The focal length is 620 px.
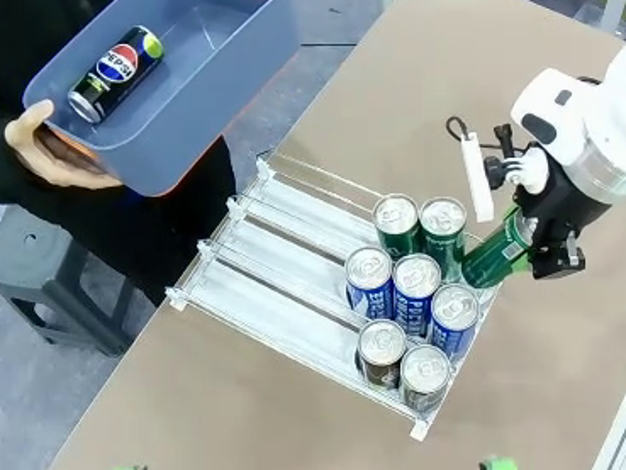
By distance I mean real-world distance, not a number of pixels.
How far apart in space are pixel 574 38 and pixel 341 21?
1.473 meters

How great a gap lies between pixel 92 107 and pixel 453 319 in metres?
0.443

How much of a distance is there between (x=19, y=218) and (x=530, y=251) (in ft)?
4.438

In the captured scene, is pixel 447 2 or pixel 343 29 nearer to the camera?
pixel 447 2

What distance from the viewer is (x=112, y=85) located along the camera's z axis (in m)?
0.626

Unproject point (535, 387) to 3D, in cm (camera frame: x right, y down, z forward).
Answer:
(27.6, 18.5, 70.3)

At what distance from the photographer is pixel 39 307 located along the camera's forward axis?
175.9 centimetres

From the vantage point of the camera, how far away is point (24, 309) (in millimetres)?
1633

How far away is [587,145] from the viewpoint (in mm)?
439

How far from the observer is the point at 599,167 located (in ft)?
1.437

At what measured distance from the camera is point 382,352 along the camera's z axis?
24.48 inches

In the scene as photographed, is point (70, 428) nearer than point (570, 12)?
Yes

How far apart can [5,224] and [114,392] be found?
957 mm

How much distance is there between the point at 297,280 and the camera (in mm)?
803

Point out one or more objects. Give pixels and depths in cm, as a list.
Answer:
- dispenser lanes (279, 257): 82.2 cm

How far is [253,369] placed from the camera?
0.759 meters

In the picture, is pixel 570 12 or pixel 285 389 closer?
pixel 285 389

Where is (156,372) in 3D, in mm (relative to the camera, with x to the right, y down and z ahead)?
(-206, 179, 771)
